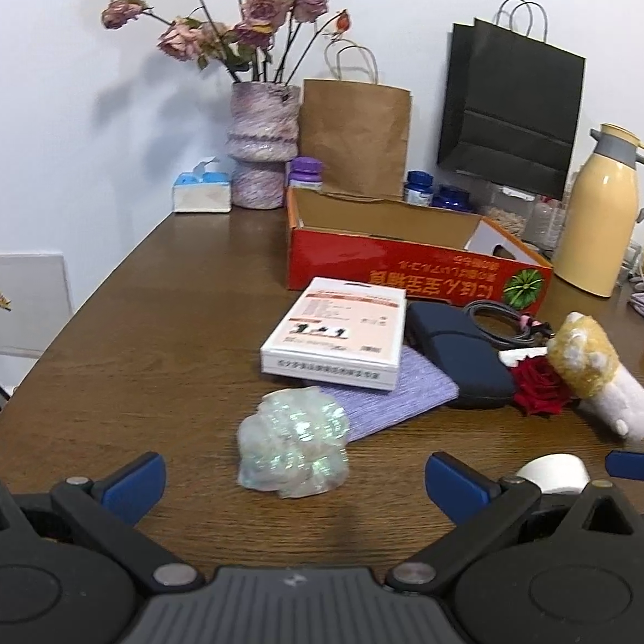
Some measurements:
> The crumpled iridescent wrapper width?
I'd put it at 5.8 cm.
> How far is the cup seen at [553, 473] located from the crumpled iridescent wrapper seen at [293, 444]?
About 14.8 cm apart.
